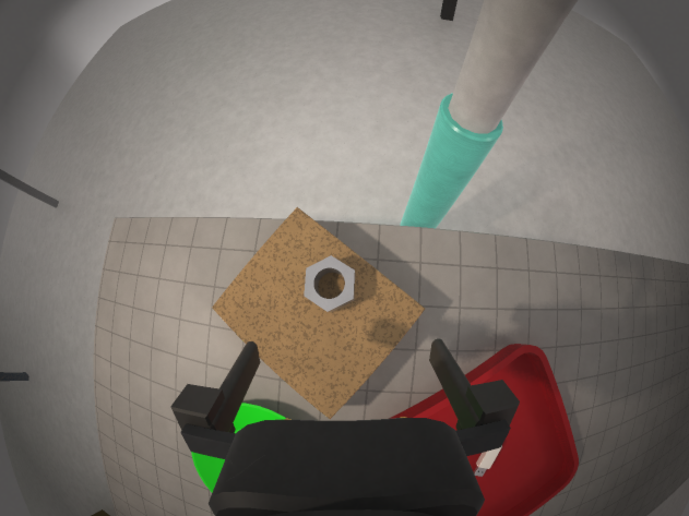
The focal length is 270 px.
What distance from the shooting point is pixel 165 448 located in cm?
23.5

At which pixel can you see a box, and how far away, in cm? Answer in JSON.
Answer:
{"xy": [305, 330], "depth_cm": 22.2}

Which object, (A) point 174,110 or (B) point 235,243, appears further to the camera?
(A) point 174,110

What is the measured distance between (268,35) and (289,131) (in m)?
1.15

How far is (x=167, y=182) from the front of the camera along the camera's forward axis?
126.5 cm

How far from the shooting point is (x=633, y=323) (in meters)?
0.23

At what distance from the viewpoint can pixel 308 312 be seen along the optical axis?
0.23 metres

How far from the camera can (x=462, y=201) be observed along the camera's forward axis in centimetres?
111.9

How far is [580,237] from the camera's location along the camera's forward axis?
1037 millimetres

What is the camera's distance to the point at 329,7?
161.4cm

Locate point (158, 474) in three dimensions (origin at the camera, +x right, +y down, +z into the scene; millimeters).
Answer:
(-255, 297, 225)

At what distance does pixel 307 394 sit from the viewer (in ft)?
0.69

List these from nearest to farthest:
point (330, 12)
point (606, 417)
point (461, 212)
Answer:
1. point (606, 417)
2. point (461, 212)
3. point (330, 12)

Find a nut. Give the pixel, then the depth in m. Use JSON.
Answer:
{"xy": [317, 275], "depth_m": 0.215}

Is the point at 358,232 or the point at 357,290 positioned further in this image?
the point at 358,232

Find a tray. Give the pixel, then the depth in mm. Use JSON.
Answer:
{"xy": [529, 439], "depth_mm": 211}

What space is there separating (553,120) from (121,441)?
2240 mm

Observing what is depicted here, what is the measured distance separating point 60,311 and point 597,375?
2541 mm

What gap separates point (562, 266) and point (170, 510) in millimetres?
627

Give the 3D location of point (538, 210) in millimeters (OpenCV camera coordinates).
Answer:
(958, -237, 1086)

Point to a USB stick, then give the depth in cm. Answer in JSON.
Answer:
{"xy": [486, 462], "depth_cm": 20.3}
